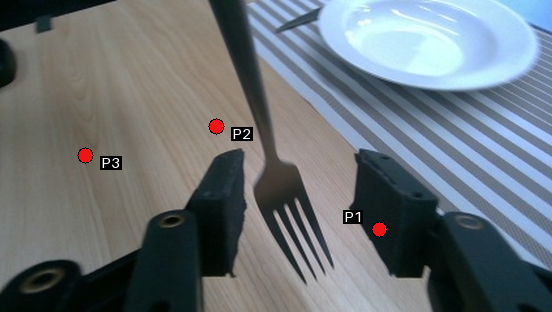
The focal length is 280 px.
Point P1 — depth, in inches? 3.3 in
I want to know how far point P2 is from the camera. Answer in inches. 10.6 in
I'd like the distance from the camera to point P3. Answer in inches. 10.1 in
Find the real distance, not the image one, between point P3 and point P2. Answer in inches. 4.8 in
